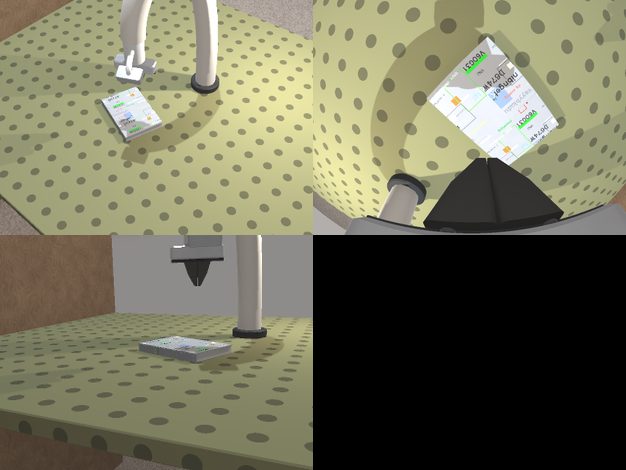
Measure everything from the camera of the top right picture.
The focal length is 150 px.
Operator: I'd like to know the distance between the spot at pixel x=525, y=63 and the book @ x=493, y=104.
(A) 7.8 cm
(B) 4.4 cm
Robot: (A)
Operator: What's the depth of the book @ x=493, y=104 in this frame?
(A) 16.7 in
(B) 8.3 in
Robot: (B)
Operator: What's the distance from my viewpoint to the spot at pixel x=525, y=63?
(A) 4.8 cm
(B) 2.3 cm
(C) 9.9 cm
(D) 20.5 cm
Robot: (D)
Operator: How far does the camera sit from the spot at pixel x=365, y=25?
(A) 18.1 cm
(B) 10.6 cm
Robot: (A)
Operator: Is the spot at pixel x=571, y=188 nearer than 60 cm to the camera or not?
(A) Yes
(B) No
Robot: (A)
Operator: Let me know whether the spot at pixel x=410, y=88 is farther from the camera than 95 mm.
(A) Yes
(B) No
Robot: (A)
